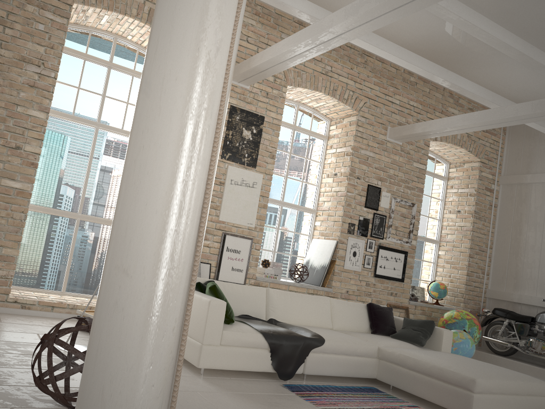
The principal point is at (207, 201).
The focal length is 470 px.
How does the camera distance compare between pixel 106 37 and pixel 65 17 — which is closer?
pixel 65 17

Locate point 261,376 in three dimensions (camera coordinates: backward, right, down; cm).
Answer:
(-454, 52, 166)

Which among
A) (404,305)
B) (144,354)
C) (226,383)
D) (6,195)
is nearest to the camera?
(144,354)

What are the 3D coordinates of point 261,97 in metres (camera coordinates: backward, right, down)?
(-6.91, 0.79, -1.52)

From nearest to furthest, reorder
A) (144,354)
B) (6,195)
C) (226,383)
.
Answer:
(144,354) < (226,383) < (6,195)

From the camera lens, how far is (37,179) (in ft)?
20.3

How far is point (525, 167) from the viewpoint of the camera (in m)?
9.06

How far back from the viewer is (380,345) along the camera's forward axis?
5.10 m

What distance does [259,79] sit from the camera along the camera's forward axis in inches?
254

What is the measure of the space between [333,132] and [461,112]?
273 centimetres

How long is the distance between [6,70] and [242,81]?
3.06 metres

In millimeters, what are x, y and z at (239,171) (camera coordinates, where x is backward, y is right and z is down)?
(-6701, 461, -428)

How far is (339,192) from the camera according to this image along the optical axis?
776 centimetres

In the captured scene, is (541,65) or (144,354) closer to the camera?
(144,354)

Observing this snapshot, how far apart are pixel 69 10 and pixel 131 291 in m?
5.46

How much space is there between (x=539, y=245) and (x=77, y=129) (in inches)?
324

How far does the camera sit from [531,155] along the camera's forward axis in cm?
900

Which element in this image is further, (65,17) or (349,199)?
(349,199)

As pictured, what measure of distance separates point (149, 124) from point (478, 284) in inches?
382

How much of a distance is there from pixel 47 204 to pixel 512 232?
8406mm

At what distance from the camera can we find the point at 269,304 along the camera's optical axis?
5.35 m

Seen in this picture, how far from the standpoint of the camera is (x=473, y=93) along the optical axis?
7134 millimetres

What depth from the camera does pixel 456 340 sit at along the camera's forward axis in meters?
6.73
